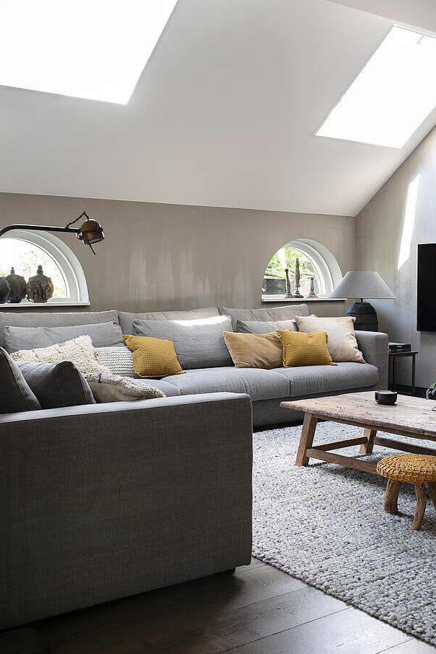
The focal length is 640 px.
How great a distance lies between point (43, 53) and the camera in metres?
4.25

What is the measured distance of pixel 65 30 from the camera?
425cm

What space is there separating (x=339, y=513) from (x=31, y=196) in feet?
11.3

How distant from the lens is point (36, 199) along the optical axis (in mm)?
4978

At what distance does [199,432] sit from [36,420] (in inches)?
21.4

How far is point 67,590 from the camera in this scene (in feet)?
6.30

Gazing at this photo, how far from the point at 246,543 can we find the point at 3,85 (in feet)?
10.9

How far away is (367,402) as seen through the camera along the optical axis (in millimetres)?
3672

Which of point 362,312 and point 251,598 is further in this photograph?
point 362,312

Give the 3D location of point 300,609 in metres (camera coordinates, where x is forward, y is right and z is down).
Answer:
(2.00, 0.26, 0.90)

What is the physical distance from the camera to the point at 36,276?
4982 mm

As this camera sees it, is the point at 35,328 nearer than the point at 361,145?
Yes

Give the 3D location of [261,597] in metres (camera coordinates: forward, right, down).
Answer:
(2.09, 0.15, 0.89)

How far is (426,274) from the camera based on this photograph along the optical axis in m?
5.92

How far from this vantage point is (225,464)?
219 cm

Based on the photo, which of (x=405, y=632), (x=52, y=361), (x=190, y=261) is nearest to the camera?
(x=405, y=632)

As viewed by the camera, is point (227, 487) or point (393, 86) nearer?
point (227, 487)

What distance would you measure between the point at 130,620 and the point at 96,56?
12.3ft

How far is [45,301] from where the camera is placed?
5011 mm

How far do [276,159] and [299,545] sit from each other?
392 centimetres

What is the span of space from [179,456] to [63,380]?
0.46 meters

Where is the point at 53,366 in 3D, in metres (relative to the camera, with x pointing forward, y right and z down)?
(2.18, -0.56, 0.14)

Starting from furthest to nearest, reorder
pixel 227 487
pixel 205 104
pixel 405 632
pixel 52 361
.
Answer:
pixel 205 104
pixel 52 361
pixel 227 487
pixel 405 632
